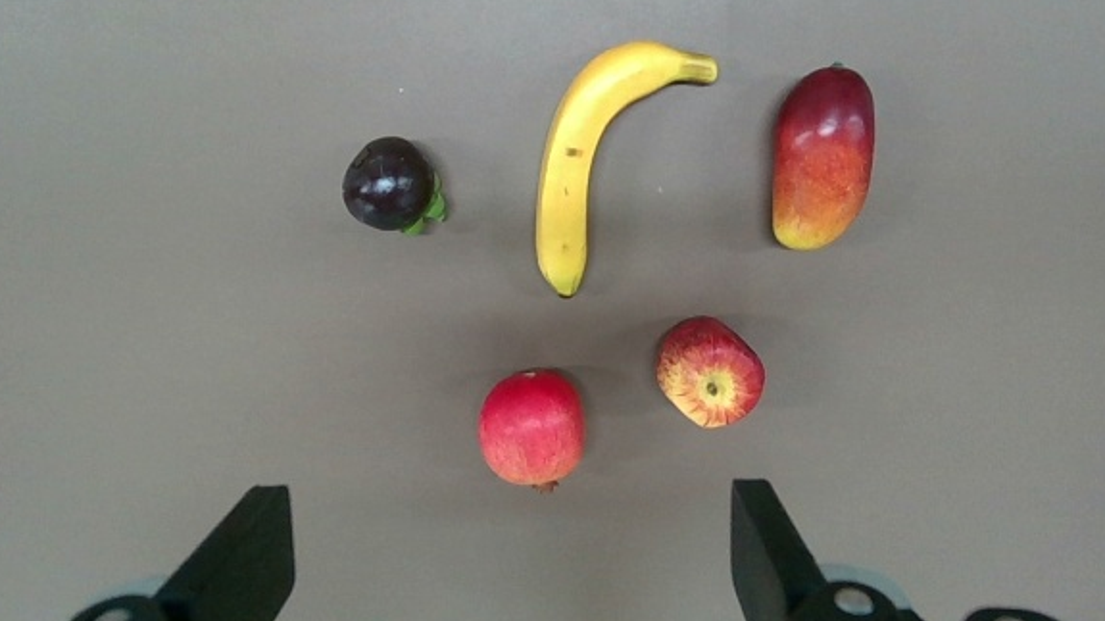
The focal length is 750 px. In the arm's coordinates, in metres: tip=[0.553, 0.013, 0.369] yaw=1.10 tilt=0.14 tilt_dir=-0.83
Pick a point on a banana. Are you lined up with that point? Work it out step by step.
Banana: pixel (585, 162)
Where the gripper would land: (571, 201)
Error right in the picture ≈ 0.009 m
Error up in the picture ≈ 0.026 m
Picture right, in the arm's axes = (cos(yaw), sin(yaw)) = (cos(1.10), sin(1.10)) = (0.454, 0.891)
Picture up, in the arm's axes = (-sin(yaw), cos(yaw)) = (-0.891, 0.454)
Move = error right × picture right + error up × picture up = 0.009 × (0.454, 0.891) + 0.026 × (-0.891, 0.454) = (-0.019, 0.020) m
Target = tip + move = (0.553, 0.013) + (-0.019, 0.020) = (0.534, 0.033) m
Length of the move = √((-0.019)² + 0.020²) = 0.028 m
Lined up (within 0.02 m)? 0.028 ≥ 0.02, so no
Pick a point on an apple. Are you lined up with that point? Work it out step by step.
Apple: pixel (710, 370)
Where the gripper would land: (571, 201)
Error right in the picture ≈ 0.089 m
Error up in the picture ≈ -0.107 m
Picture right, in the arm's axes = (cos(yaw), sin(yaw)) = (cos(1.10), sin(1.10)) = (0.454, 0.891)
Picture up, in the arm's axes = (-sin(yaw), cos(yaw)) = (-0.891, 0.454)
Move = error right × picture right + error up × picture up = 0.089 × (0.454, 0.891) + (-0.107) × (-0.891, 0.454) = (0.136, 0.031) m
Target = tip + move = (0.553, 0.013) + (0.136, 0.031) = (0.689, 0.044) m
Length of the move = √(0.136² + 0.031²) = 0.139 m
Lined up (within 0.02 m)? 0.139 ≥ 0.02, so no
